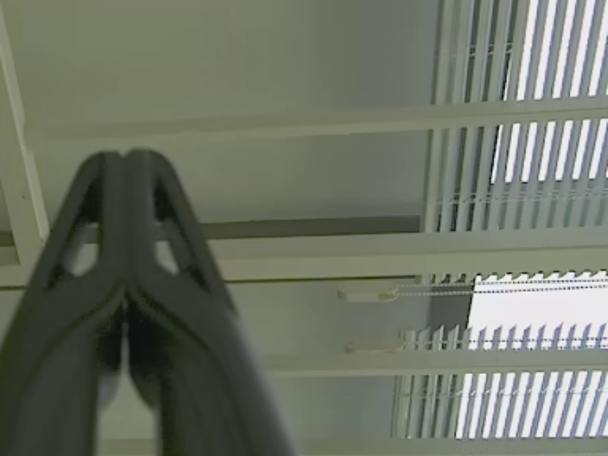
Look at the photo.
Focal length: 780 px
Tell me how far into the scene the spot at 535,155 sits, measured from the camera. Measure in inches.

45.4

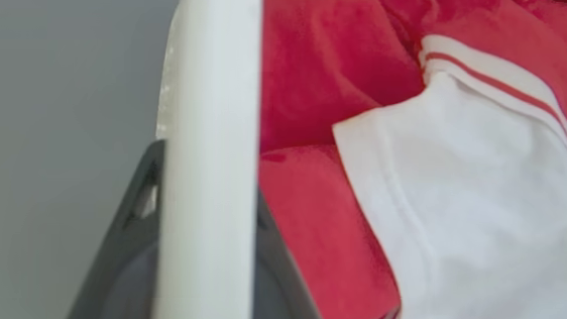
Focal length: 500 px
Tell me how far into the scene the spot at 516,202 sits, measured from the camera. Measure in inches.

7.1

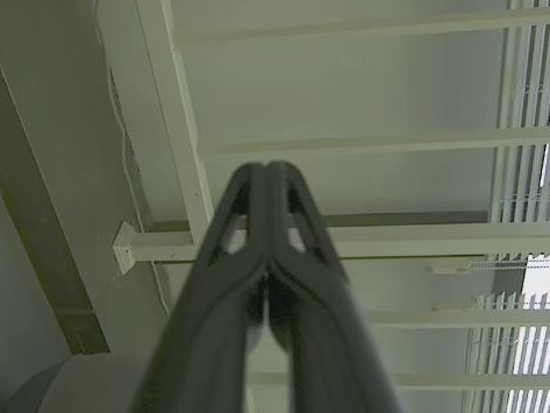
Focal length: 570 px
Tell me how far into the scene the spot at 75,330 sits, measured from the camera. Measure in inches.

38.3

